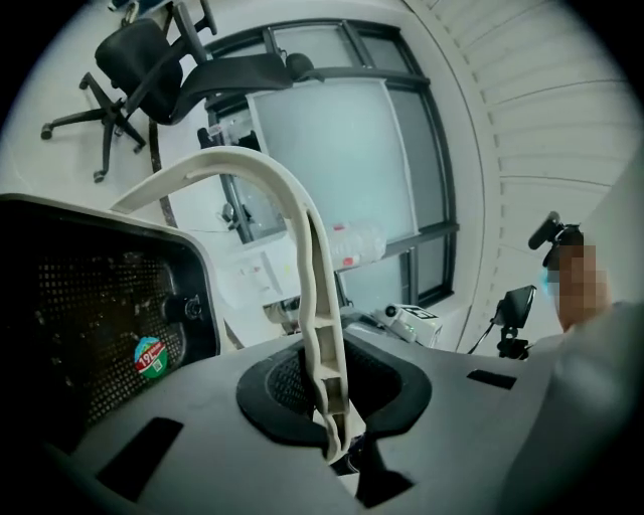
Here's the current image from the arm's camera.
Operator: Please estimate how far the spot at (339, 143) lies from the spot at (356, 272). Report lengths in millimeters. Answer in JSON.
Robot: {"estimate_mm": 1151}
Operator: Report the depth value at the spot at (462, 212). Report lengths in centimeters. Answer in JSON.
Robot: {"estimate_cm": 124.9}
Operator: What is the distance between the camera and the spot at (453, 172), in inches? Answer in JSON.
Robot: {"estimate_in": 46.6}
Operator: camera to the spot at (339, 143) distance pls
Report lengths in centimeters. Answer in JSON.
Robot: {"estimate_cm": 109.0}
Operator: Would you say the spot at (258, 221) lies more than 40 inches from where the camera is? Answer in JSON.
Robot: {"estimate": true}
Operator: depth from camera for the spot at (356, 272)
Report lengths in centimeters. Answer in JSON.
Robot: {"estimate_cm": 141.0}
